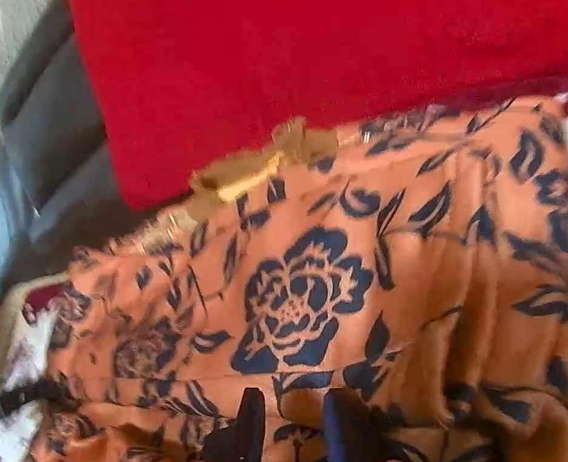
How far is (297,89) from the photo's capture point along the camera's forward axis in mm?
384

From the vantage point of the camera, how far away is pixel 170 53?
0.434 meters

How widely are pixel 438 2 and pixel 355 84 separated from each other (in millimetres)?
124

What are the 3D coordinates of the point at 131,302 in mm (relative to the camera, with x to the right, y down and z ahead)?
(-139, 61, 316)

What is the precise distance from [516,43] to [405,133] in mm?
187

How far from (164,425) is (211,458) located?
0.498ft

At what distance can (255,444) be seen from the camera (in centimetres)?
8.7

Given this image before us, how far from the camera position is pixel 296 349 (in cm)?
16.2

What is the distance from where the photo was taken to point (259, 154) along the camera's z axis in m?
0.349

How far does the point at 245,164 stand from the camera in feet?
1.165

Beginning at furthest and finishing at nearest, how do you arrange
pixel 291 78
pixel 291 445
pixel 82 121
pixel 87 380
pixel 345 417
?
1. pixel 82 121
2. pixel 291 78
3. pixel 87 380
4. pixel 291 445
5. pixel 345 417

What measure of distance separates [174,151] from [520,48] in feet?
1.368

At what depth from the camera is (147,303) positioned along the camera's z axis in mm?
299

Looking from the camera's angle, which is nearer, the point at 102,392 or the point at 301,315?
the point at 301,315

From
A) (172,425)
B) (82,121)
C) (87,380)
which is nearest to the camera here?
(172,425)

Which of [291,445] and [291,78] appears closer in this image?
[291,445]

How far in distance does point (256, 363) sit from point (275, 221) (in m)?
0.096

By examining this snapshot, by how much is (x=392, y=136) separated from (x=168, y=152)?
333mm

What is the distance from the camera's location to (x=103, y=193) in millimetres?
580

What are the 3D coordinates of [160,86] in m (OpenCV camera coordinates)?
(-0.160, -0.195, 0.450)

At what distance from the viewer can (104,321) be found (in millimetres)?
322

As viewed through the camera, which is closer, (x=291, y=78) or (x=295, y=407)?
(x=295, y=407)

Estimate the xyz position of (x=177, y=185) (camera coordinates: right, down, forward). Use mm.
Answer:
(-141, -64, 486)
